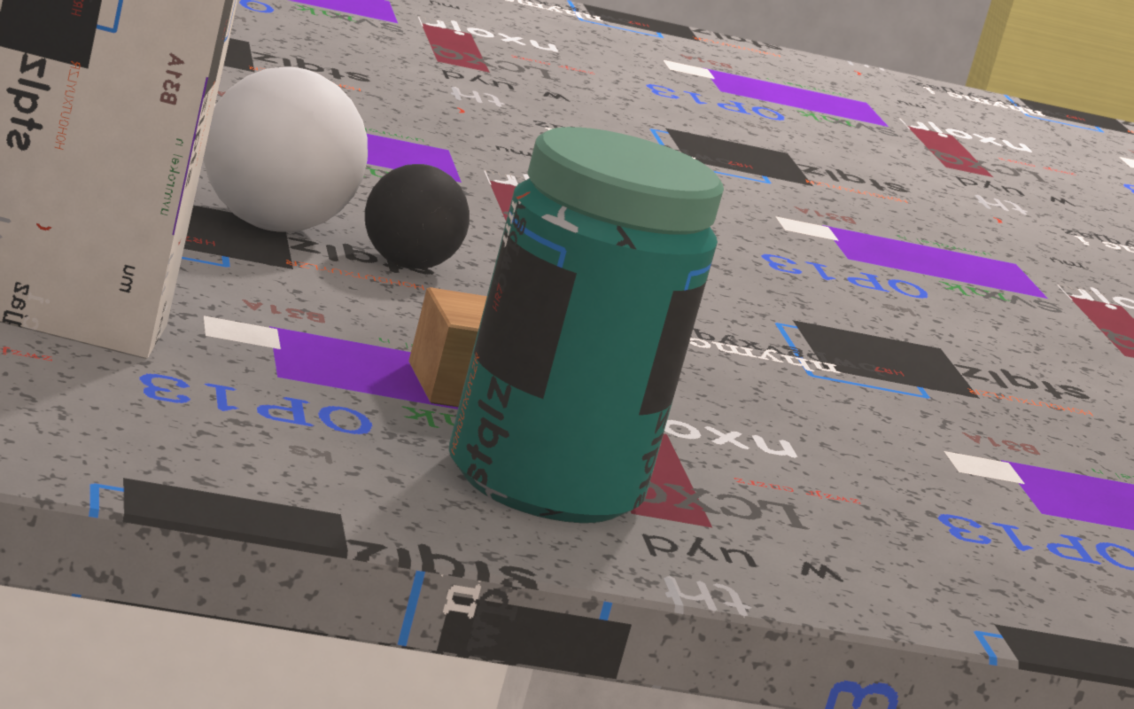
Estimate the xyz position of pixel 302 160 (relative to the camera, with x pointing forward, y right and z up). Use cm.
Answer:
(109.6, -10.5, 7.7)

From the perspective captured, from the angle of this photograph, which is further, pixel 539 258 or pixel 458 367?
pixel 458 367

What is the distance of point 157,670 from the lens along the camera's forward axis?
7.735 ft

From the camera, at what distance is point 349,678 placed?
2434mm

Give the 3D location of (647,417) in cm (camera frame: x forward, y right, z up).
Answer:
(91.0, 2.6, -2.1)

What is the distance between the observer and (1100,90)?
2789 mm

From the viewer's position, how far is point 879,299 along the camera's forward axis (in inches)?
49.77

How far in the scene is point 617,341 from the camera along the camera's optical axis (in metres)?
0.891

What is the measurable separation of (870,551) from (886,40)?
3.393 metres

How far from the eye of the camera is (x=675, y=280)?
2.925 ft

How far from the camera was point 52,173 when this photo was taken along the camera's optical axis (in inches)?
37.04

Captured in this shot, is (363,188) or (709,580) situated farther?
(363,188)

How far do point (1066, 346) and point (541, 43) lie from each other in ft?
1.429

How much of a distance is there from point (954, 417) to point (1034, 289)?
9.42 inches

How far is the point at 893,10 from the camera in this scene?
14.014 feet

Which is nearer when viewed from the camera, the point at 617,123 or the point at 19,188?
the point at 19,188

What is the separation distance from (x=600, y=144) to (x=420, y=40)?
620 millimetres
